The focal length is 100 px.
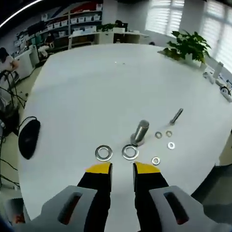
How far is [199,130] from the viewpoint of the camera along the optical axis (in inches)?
9.74

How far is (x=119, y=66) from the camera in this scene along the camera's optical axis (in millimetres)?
474

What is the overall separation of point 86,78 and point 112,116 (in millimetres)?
226

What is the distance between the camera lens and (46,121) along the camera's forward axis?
249mm

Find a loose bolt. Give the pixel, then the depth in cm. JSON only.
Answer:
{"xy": [176, 116], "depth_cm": 23.6}

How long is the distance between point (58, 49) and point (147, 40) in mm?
3748

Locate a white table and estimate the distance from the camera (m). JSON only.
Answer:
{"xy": [90, 92], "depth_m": 0.331}

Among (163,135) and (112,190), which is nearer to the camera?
(112,190)

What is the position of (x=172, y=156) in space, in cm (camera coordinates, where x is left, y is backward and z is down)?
(-13.3, -20.1, 9.5)

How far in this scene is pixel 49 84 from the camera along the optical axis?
0.366 metres

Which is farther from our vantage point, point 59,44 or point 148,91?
point 59,44

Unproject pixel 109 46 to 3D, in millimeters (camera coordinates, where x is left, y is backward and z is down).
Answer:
(68, -771, -627)

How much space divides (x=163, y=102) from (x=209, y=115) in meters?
0.234

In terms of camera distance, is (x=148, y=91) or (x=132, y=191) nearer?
(x=132, y=191)

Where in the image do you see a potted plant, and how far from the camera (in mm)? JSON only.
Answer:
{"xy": [188, 46], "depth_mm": 523}

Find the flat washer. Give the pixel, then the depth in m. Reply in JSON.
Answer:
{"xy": [130, 152], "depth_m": 0.210}

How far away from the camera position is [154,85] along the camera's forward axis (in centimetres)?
37.6

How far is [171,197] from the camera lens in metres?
0.045

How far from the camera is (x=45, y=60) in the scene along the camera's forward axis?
2.746 m

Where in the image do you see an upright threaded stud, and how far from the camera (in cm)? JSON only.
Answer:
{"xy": [140, 131], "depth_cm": 18.4}

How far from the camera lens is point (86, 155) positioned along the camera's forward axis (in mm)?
201

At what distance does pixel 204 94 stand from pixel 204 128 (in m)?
0.269
